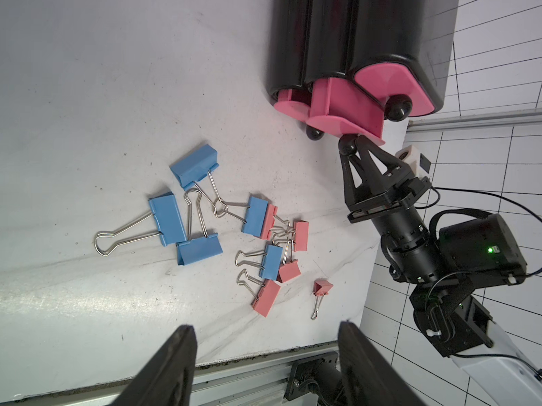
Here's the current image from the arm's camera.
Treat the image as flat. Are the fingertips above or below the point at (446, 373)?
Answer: above
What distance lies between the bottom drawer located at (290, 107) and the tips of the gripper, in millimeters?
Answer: 293
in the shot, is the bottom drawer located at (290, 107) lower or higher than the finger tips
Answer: higher
